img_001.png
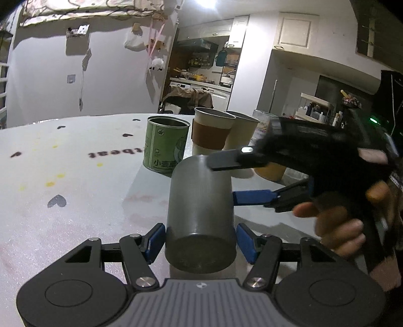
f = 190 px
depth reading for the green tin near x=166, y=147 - 28 centimeters
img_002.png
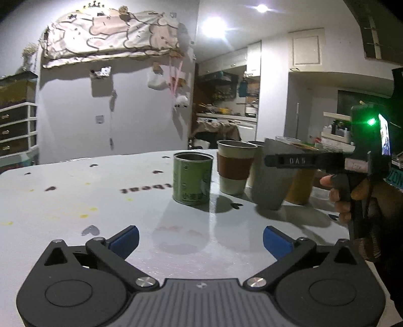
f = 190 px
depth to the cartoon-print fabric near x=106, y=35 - 80 centimeters
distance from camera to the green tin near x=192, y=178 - 31 centimeters
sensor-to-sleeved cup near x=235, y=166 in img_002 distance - 35 centimeters
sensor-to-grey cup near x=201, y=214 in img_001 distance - 13 centimeters
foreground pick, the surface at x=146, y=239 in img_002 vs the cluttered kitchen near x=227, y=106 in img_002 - the surface at x=146, y=239 in img_002
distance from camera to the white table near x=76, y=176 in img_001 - 24 centimeters
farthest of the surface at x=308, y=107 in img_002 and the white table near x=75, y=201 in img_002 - the surface at x=308, y=107 in img_002
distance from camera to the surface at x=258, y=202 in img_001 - 21 centimeters
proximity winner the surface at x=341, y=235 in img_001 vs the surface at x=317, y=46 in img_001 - the surface at x=341, y=235 in img_001
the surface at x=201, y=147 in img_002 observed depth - 141 centimeters
